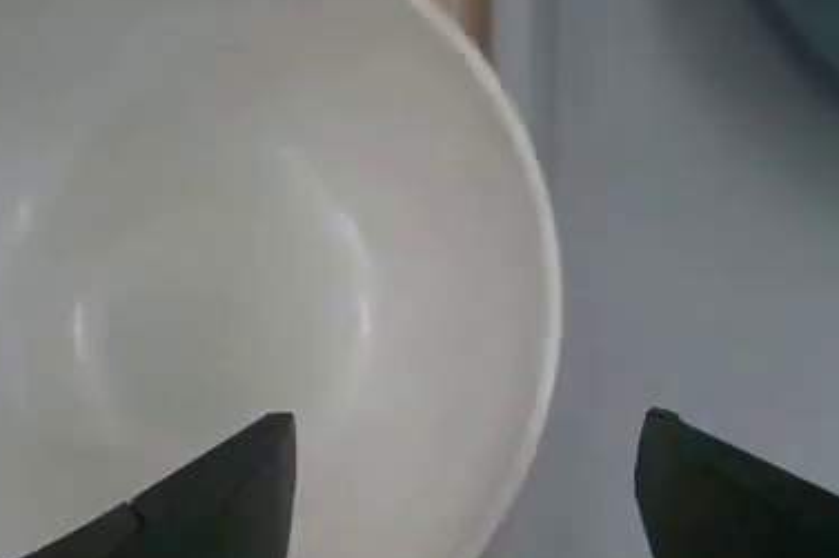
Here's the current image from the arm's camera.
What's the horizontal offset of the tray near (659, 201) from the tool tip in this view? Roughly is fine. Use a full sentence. Compared with the fingertips, the tray near (659, 201) sits off to the side by 6 centimetres right.
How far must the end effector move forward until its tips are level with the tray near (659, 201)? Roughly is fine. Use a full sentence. Projected onto the approach axis, the distance from the fingertips to the tray near (659, 201) comes to 11 centimetres.
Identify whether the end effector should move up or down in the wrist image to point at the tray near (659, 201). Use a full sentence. From the wrist cam's viewpoint, getting the tool on the tray near (659, 201) means going up.
